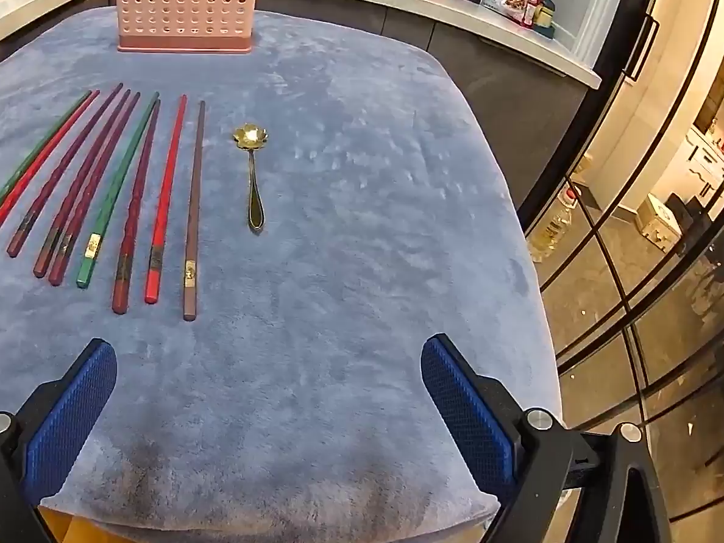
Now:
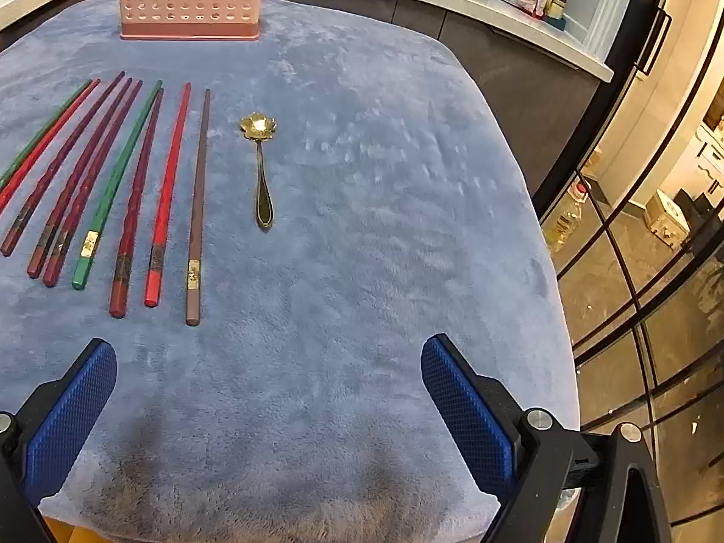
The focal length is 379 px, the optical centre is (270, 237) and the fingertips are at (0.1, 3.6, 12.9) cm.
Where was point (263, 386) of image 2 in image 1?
[253, 375]
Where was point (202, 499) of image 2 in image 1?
[197, 481]
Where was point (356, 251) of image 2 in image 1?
[340, 252]
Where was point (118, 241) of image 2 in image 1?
[119, 243]
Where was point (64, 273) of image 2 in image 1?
[69, 273]
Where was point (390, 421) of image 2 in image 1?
[373, 408]
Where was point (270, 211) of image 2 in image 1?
[261, 216]
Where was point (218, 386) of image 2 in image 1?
[211, 376]
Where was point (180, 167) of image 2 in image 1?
[177, 175]
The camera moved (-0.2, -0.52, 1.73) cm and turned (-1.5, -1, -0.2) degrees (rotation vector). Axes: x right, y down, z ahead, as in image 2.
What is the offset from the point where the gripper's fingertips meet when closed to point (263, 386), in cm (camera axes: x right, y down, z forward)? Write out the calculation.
Match in image 1: (253, 375)
Lens distortion: small
Without the rotation = (253, 375) rotated by (1.5, 1, 0.2) degrees = (259, 364)
Disparity in y = 364 - 386 = -22 px
Pixels from centre = 364 - 237 = 127 px
Depth = (focal length * move down - pixels from centre * move ahead) / disparity = (379 * (-0.52) - 127 * 1.73) / (-22) = (-197.08 - 219.71) / (-22) = -416.79 / (-22) = 18.9 cm
Right of the camera: about -0.4 cm
Down from the camera: about 7.9 cm
From the fingertips = (right, down, depth) - fingertips = (-0.4, 7.9, 18.9) - (0.1, 3.6, 12.9) = (-0.5, 4.3, 6.0) cm
Between the fingers? no
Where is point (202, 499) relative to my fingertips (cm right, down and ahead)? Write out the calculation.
Match in image 1: (197, 481)
Lens distortion: too large to triangulate
Depth by eye: about 14.0 cm
Right of the camera: about -3.1 cm
Down from the camera: about 11.9 cm
From the fingertips = (right, down, depth) - fingertips = (-3.1, 11.9, 14.0) - (0.1, 3.6, 12.9) = (-3.2, 8.3, 1.1) cm
Between the fingers? no
